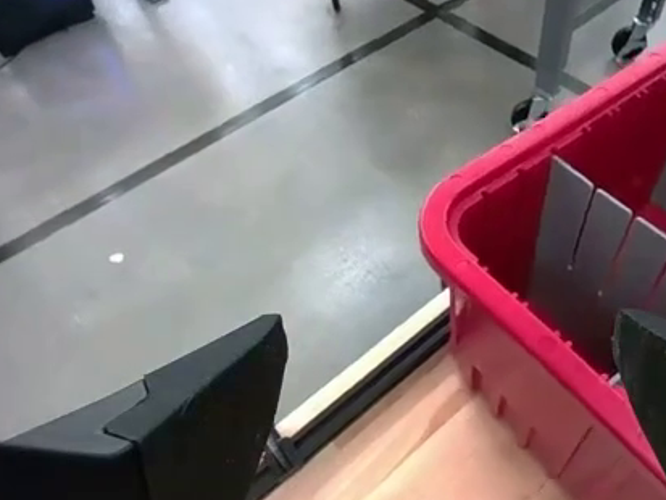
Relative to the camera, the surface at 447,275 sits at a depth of 30 cm.
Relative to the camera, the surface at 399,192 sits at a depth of 166 cm.
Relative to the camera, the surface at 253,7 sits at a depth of 251 cm.
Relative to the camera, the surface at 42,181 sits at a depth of 199 cm.
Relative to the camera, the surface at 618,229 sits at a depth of 32 cm.
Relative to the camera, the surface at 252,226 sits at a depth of 169 cm.
